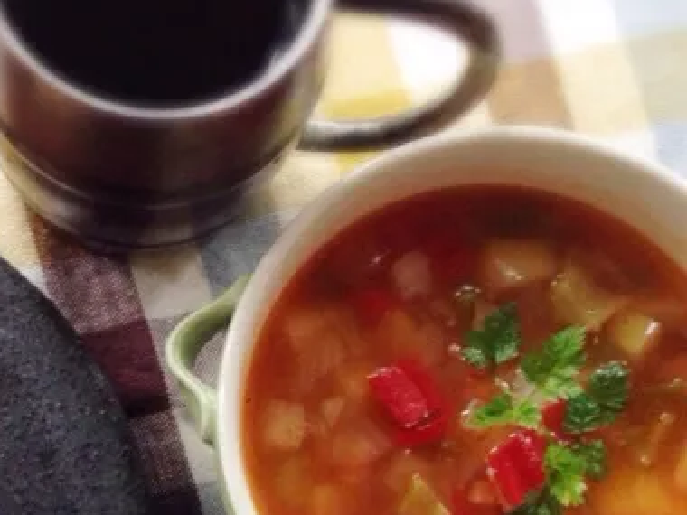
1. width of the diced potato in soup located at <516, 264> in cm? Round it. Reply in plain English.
The real width of the diced potato in soup located at <516, 264> is roughly 1 cm.
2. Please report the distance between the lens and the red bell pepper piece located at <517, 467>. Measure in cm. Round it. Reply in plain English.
From the viewpoint of this photo, the red bell pepper piece located at <517, 467> is 44 cm away.
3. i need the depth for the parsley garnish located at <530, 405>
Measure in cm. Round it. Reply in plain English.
Seen from the camera, the parsley garnish located at <530, 405> lies at a depth of 44 cm.
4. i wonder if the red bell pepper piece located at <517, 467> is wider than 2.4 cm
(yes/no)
No
